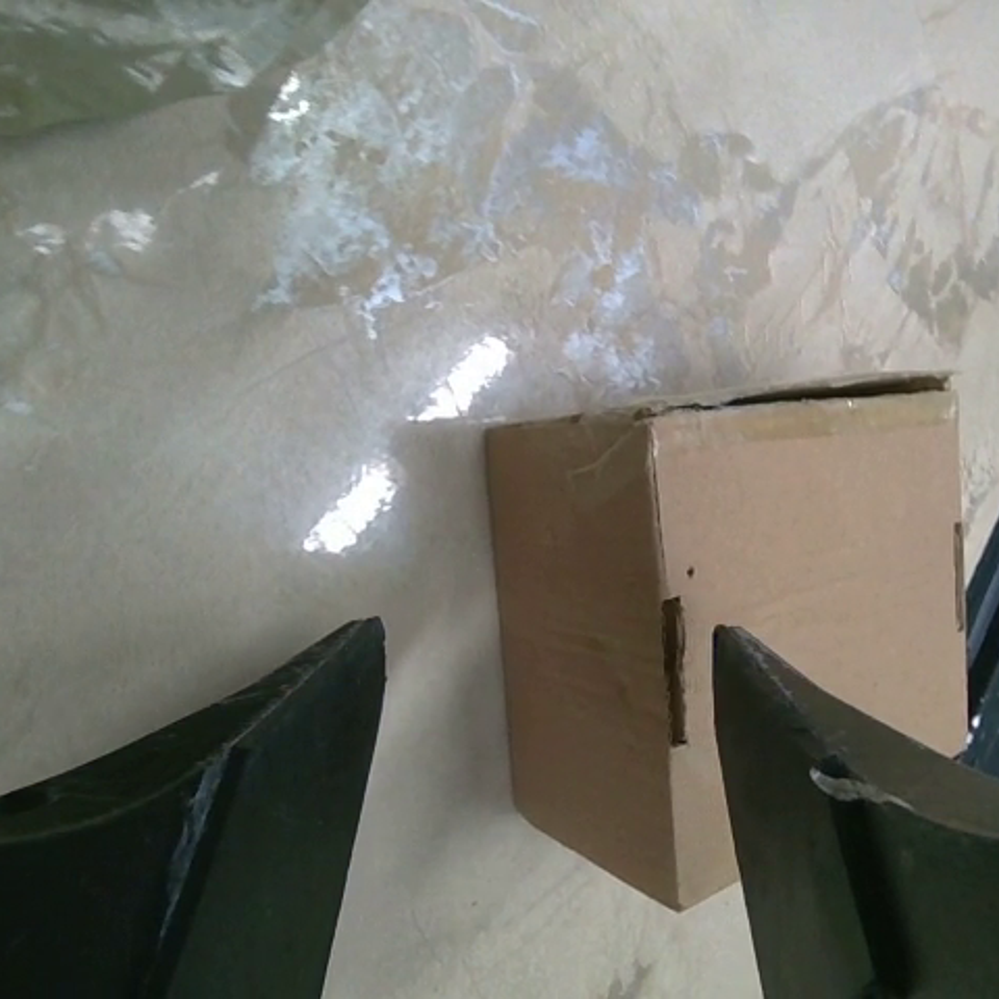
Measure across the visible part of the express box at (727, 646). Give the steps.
Physical span ≈ 12.5 cm
Edge pixels: (503, 664), (964, 628)
Span in the image = sqrt((964 - 503)^2 + (664 - 628)^2) = 462 px
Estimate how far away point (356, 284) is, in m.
0.179
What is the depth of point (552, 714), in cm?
19.0
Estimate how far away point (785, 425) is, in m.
0.174
